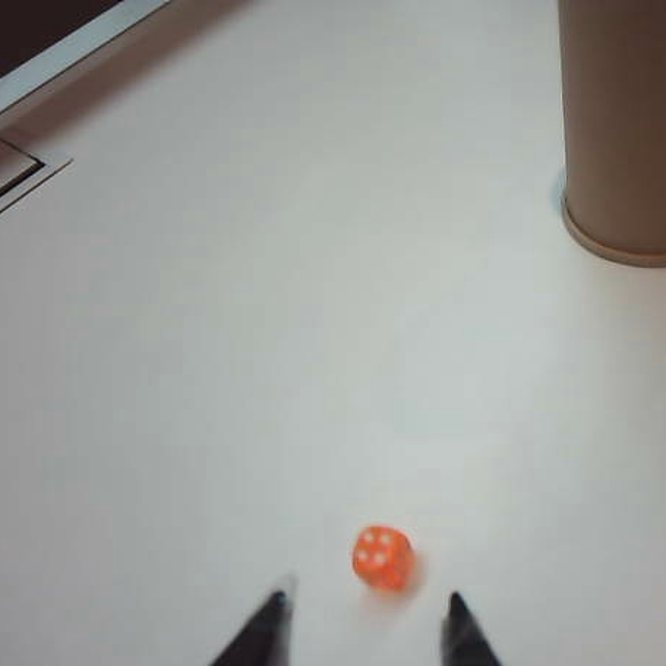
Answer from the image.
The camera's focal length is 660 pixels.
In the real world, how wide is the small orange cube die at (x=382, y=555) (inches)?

0.6 inches

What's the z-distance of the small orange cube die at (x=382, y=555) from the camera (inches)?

6.4 inches

